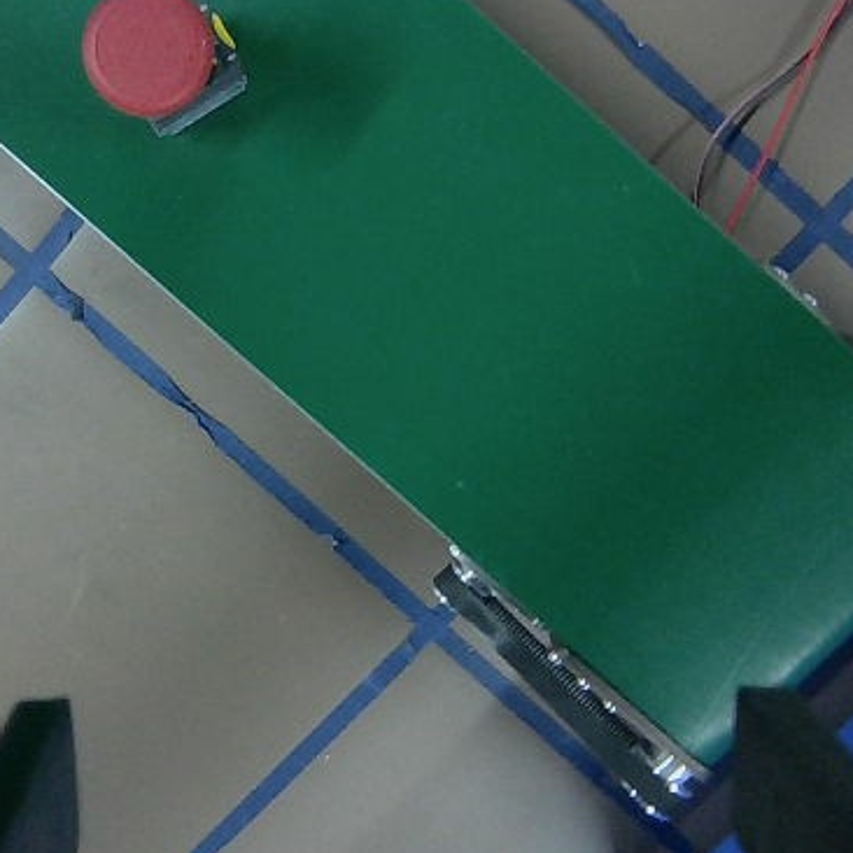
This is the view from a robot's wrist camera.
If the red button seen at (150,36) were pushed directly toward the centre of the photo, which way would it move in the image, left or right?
right

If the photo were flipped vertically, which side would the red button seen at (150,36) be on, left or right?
left

